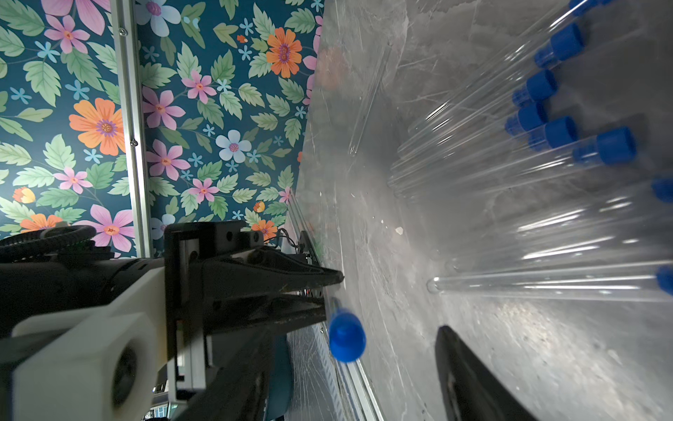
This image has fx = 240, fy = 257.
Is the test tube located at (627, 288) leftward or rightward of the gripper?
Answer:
Right.
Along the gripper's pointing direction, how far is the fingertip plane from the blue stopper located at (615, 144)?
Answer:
2.0 inches from the fingertips.
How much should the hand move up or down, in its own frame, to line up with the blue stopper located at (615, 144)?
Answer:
Go 2.4 inches up.
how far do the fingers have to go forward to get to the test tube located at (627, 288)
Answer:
0.9 inches.
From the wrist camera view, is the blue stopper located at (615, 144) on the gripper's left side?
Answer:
No
